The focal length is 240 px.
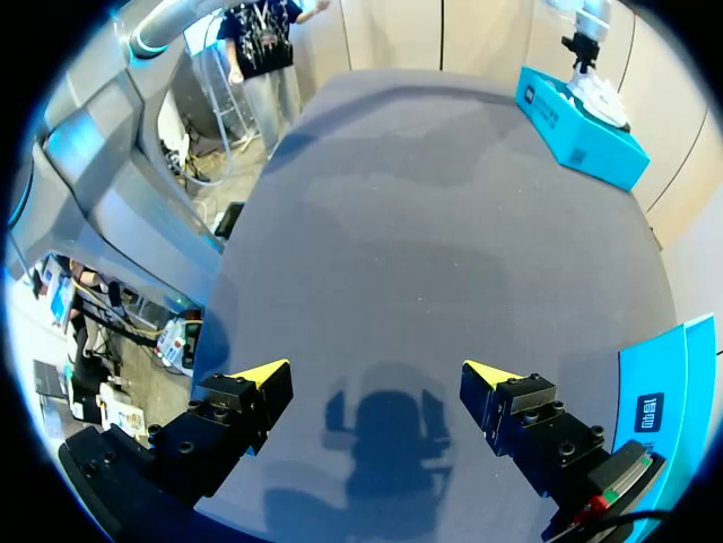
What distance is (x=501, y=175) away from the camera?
358 mm

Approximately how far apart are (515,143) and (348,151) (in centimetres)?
37.0

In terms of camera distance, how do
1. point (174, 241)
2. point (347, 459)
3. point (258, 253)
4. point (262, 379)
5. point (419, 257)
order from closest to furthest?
point (262, 379) → point (347, 459) → point (419, 257) → point (258, 253) → point (174, 241)

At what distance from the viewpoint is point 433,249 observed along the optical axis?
305 millimetres

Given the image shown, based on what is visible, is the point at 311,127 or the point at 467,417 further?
the point at 311,127

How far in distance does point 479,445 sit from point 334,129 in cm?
61.5

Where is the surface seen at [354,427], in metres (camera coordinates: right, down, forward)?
(-0.025, 0.162, 0.223)

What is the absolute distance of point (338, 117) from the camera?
481mm

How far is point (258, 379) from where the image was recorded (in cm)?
8.5

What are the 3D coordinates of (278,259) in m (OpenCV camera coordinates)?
(-0.140, -0.027, 0.318)

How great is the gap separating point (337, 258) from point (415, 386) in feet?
0.610

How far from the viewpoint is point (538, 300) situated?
0.860 feet

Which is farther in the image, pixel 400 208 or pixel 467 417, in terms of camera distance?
pixel 400 208

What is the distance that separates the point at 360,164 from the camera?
1.272ft

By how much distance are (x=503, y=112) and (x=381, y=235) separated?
550mm

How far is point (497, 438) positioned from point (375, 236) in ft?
0.931

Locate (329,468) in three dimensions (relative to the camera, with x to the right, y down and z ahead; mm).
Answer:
(-54, 215, 202)

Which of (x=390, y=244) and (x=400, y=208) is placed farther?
(x=400, y=208)

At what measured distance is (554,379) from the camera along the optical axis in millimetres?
217

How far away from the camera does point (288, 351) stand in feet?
0.864

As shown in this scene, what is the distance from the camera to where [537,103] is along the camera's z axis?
1.288ft

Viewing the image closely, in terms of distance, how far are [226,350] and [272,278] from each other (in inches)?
4.79

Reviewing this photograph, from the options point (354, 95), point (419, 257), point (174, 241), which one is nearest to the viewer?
point (419, 257)
